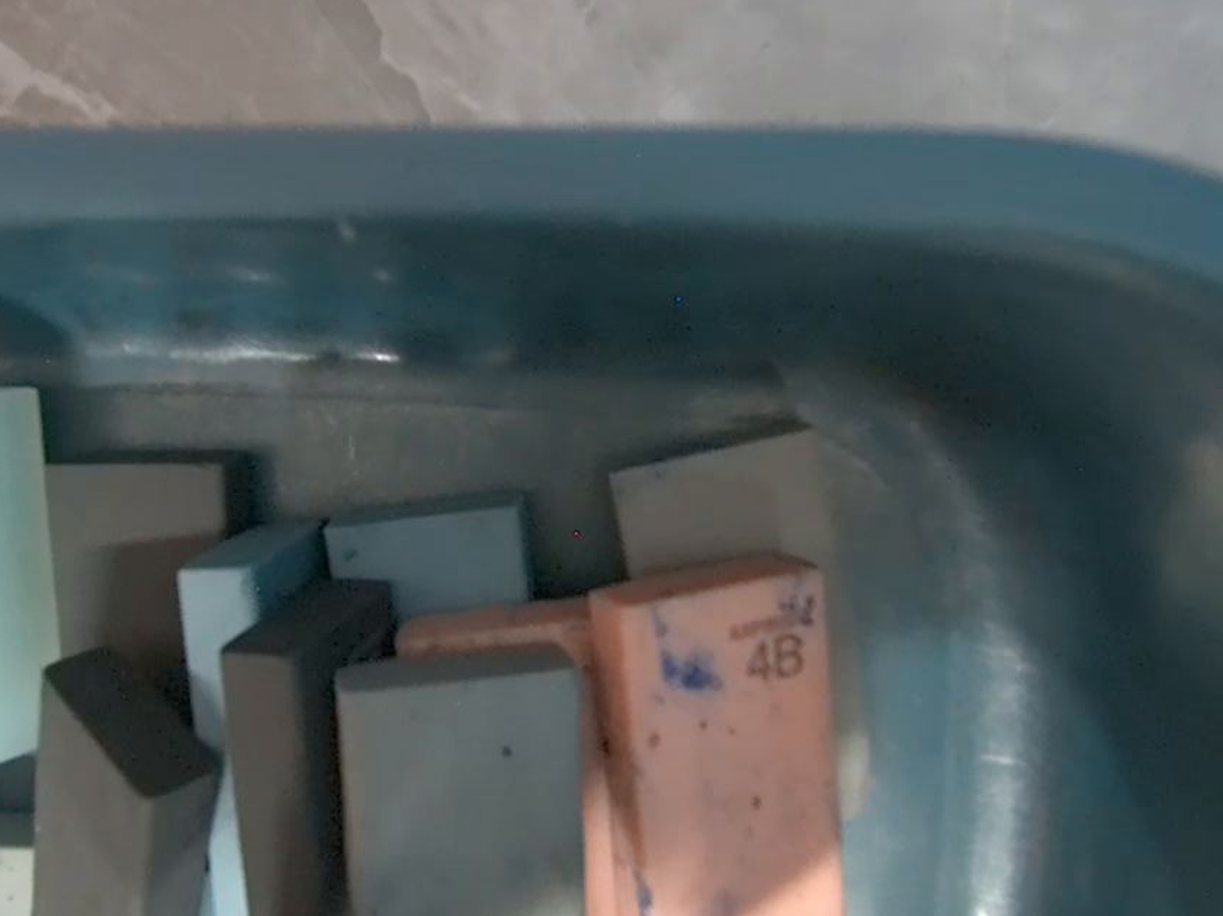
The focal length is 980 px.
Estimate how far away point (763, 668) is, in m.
0.104
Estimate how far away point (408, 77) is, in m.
0.125
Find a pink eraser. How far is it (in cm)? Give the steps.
Position in the image: (702, 636)
Endpoints: (614, 803), (835, 782)
Size in pixels = √((835 - 614)² + (803 - 782)²) = 222 px
Real size ≈ 2.5 cm
Depth = focal length × real size / size in pixels = 980 × 2.5 / 222 = 11.0 cm
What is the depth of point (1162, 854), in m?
0.105
